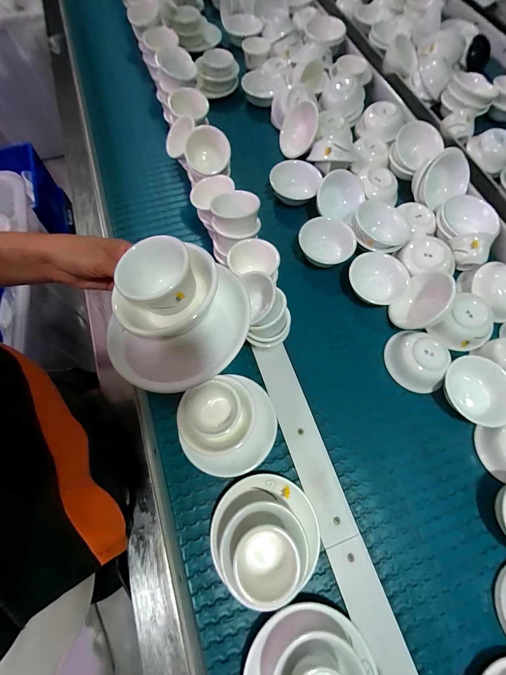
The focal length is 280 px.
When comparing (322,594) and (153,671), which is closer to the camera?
(153,671)

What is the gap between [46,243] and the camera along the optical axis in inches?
11.54

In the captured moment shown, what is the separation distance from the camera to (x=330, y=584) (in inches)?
15.42

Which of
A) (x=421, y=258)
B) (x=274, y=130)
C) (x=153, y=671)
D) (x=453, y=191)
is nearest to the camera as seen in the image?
(x=153, y=671)

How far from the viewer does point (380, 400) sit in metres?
0.48

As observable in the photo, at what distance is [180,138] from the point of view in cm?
52.4

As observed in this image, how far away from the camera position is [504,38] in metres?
0.82

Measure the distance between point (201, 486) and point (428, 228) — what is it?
0.64m

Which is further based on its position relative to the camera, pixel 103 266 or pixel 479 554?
pixel 479 554

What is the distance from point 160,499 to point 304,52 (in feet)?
3.75

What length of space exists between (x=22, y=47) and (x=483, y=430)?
2.25m

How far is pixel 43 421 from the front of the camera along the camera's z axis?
21.9cm

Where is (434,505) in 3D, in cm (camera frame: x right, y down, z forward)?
(27.3, 25.3, 42.6)

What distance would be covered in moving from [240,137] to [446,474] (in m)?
0.88

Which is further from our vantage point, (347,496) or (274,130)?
(274,130)

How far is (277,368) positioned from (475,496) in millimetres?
359

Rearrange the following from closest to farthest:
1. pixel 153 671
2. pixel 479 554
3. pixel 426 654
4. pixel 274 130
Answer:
1. pixel 153 671
2. pixel 426 654
3. pixel 479 554
4. pixel 274 130

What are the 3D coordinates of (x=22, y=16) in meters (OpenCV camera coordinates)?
(-1.019, -1.419, 1.257)

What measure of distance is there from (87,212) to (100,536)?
597 millimetres

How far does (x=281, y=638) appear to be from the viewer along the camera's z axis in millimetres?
347

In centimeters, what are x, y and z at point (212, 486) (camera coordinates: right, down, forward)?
(-6.0, 22.3, 42.5)

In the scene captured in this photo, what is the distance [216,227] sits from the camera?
45.3 centimetres

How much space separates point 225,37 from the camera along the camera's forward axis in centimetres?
84.3
